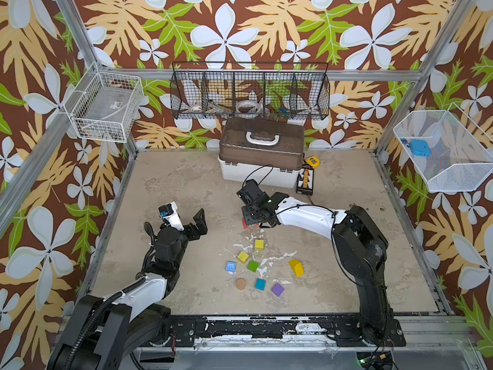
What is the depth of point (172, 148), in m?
1.267
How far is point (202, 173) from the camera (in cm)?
114.6
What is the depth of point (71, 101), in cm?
79.7
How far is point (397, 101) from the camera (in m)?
1.058
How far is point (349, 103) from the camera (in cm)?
107.2
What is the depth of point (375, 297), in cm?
58.1
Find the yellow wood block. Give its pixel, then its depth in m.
(297, 267), 0.866 m
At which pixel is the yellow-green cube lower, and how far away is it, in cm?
(243, 257), 87.3 cm
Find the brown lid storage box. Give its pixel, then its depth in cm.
(271, 152), 92.7 cm
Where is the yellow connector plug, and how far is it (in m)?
(313, 160), 1.159 m
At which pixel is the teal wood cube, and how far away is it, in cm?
(260, 283), 84.5 cm
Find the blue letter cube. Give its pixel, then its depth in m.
(230, 266), 0.868 m
